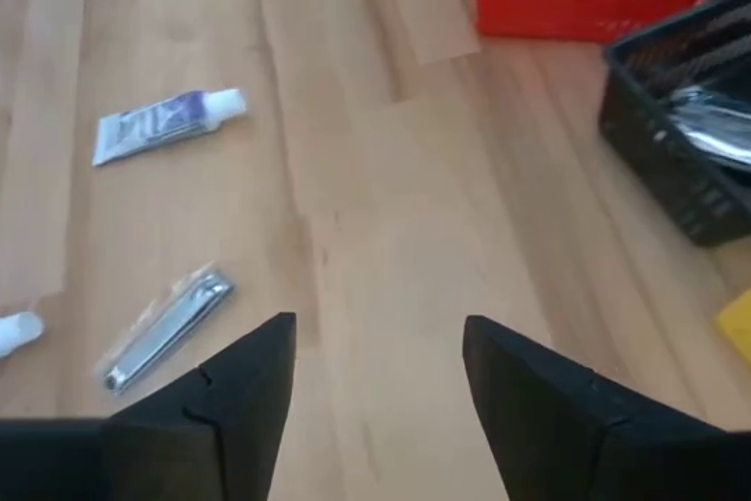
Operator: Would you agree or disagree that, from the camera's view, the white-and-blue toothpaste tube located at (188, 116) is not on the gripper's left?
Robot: disagree
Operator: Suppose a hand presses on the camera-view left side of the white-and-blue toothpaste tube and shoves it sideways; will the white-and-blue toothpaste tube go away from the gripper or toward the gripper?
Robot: toward the gripper
